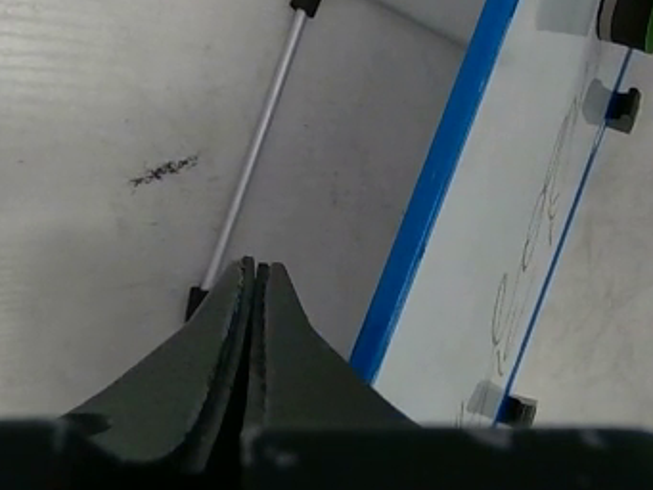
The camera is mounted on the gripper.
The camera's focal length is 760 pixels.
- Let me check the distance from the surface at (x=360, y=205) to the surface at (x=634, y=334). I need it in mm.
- about 193mm
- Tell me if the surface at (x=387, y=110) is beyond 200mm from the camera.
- yes
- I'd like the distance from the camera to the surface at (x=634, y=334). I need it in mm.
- about 418mm
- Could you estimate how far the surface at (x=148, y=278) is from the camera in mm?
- about 276mm
